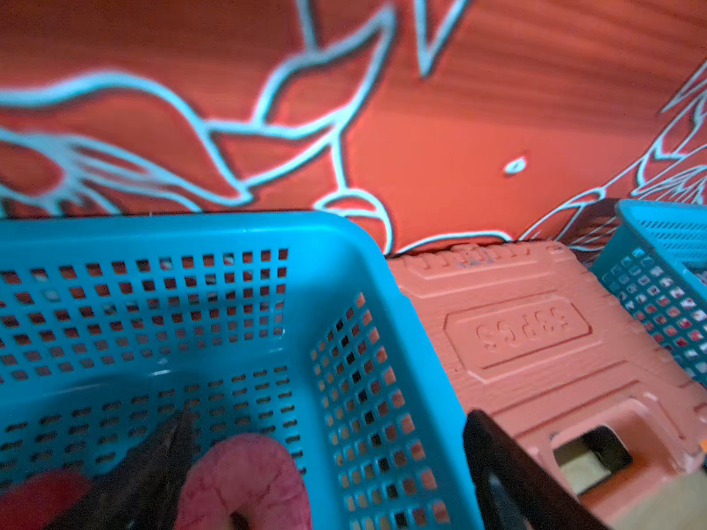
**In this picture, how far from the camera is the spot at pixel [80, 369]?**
16.8 cm

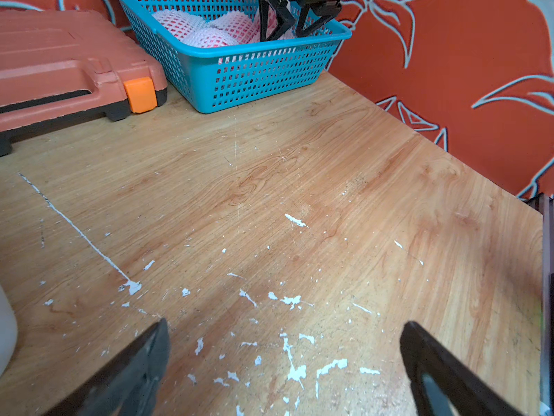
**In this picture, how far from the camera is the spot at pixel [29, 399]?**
16.3 cm

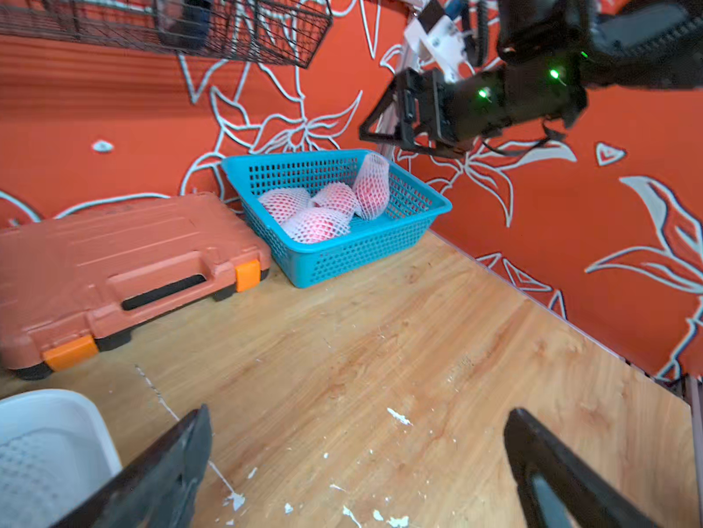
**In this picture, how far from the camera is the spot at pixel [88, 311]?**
29.5 cm

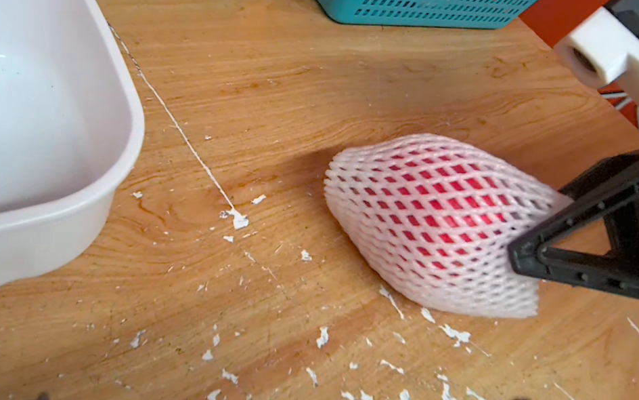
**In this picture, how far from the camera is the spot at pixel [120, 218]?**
22.9 cm

